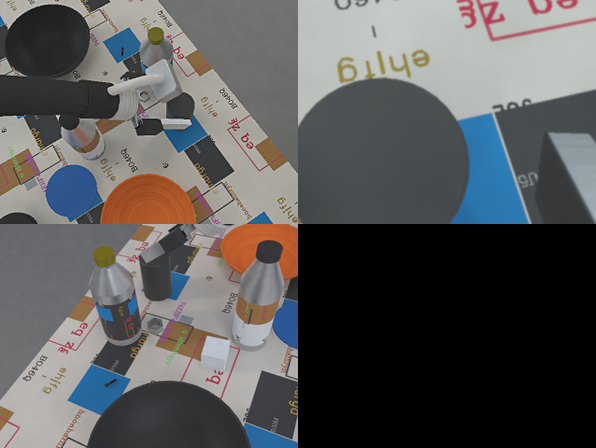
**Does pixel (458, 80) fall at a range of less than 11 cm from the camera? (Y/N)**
N

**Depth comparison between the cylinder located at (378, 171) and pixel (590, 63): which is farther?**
pixel (590, 63)

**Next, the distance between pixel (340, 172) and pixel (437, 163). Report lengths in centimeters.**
2.8 cm

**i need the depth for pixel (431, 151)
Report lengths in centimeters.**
13.1 cm

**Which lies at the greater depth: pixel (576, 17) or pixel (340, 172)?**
pixel (576, 17)

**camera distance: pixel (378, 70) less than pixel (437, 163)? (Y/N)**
N

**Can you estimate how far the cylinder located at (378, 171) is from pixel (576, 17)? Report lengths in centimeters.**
17.7 cm

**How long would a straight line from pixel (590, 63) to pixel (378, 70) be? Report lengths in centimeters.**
11.8 cm

